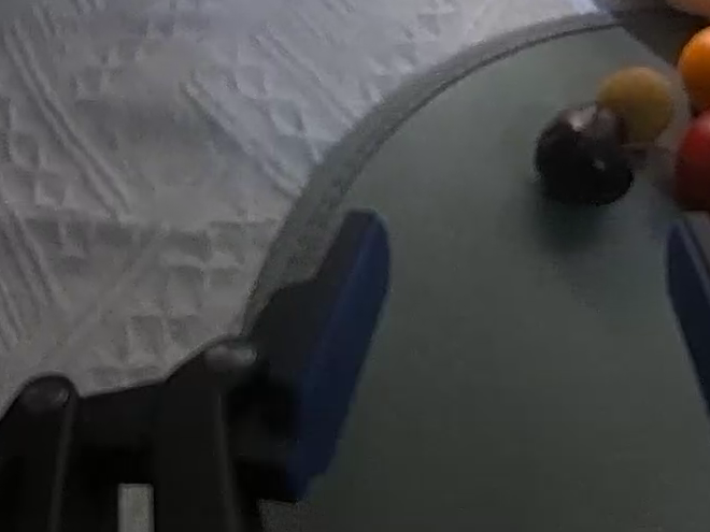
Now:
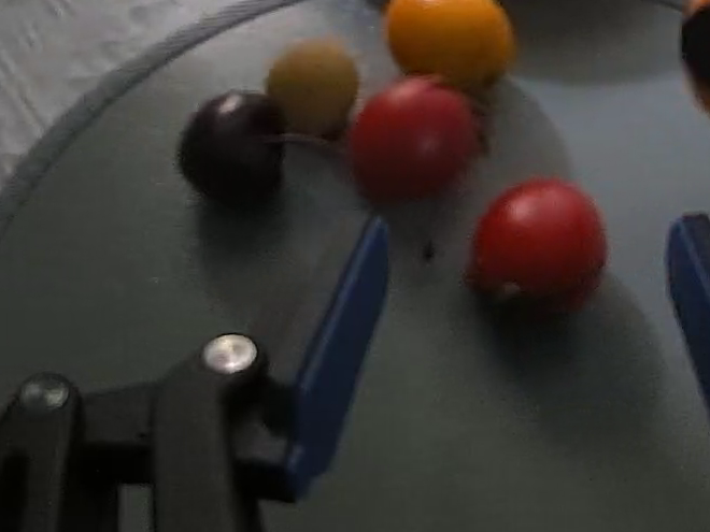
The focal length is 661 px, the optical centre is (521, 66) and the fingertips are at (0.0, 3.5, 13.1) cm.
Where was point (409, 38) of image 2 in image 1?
[704, 75]
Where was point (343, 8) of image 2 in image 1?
[620, 42]
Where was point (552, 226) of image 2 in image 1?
out of view
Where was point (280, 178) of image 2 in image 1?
[631, 180]
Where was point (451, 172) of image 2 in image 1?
out of view
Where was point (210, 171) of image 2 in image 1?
[568, 171]
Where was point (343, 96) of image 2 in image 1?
[665, 116]
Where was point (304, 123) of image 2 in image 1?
[640, 135]
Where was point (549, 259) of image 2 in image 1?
out of view
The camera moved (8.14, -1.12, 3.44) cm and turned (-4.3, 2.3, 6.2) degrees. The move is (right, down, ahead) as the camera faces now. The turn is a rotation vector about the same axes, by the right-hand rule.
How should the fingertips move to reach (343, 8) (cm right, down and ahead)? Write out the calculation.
Same point in image 1: (620, 42)
Lens distortion: small
Without the rotation = (620, 42) rotated by (4.3, -2.3, -6.2) degrees = (588, -17)
Disparity in x = 588 - 343 = 245 px
Pixels from centre = 588 - 521 = 67 px
Depth = (focal length * move right - pixels from centre * move ahead) / disparity = (661 * 8.14 - 67 * 3.44) / 245 = (5380.54 - 230.48) / 245 = 5150.06 / 245 = 21.0 cm
Right of the camera: about -5.8 cm
Down from the camera: about -1.9 cm
Offset = (right, down, depth) - fingertips = (-5.8, -1.9, 21.0) - (0.0, 3.5, 13.1) = (-5.8, -5.4, 7.9) cm
Between the fingers? no
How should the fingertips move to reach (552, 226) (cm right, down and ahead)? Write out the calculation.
Same point in image 1: out of view, so can't triangulate
Estimated depth: about 13.6 cm
Right of the camera = (x - centre x) * depth / focal length = (552 - 521) * 13.6 / 661 = 0.6 cm
Down from the camera = (y - centre y) * depth / focal length = (226 - 66) * 13.6 / 661 = 3.3 cm
Offset = (right, down, depth) - fingertips = (0.6, 3.3, 13.6) - (0.0, 3.5, 13.1) = (0.6, -0.2, 0.5) cm
Between the fingers? maybe
